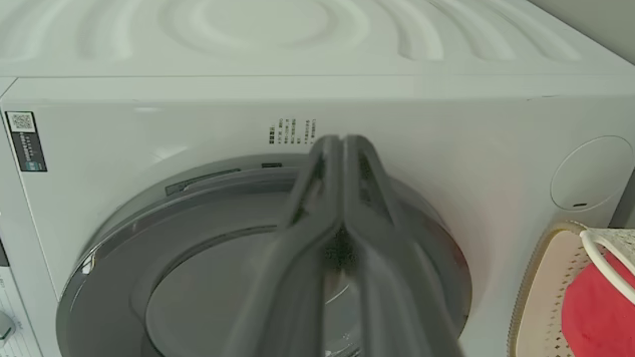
From where the picture was taken, the spot at pixel column 17, row 293 is about 573 millimeters away.
The photo places the spot at pixel column 523, row 207 at a depth of 548 millimeters.
The distance from the spot at pixel column 1, row 270 to the spot at pixel column 465, row 241 is 525 millimeters.
From the lens, the spot at pixel column 1, row 270 is about 553 millimeters away.
The distance from the spot at pixel column 17, row 293 to the spot at pixel column 43, row 49 is 283 millimeters.
